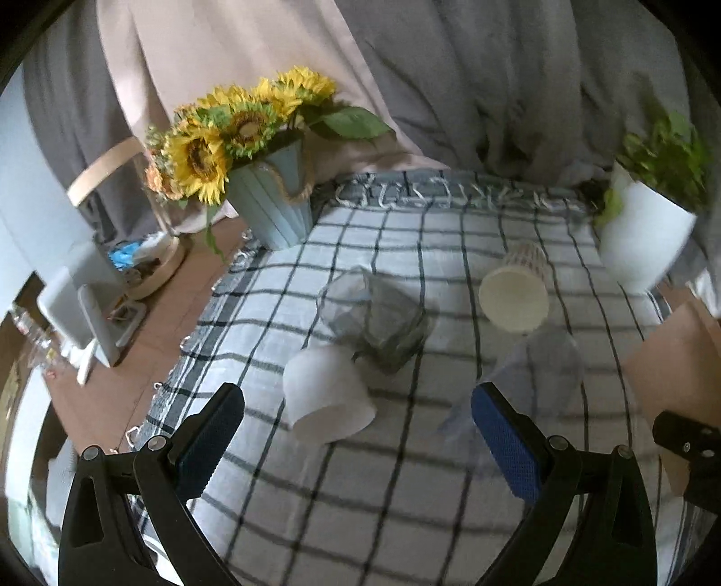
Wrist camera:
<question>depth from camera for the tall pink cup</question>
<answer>no tall pink cup visible</answer>
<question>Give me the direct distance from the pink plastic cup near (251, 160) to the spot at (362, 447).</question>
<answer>not visible</answer>
<question>Between the spot at (449, 339) and the spot at (404, 436), what's the distance?</question>
<answer>approximately 10.7 cm</answer>
<question>Is a white cup visible?</question>
<answer>yes</answer>
<question>Give a pixel on the checked cloth, and its distance along the optical axis in cm.</question>
<answer>(406, 496), 17.8 cm</answer>
<question>Please report the distance between the lens and the patterned paper cup.</question>
<answer>approximately 22.6 cm</answer>
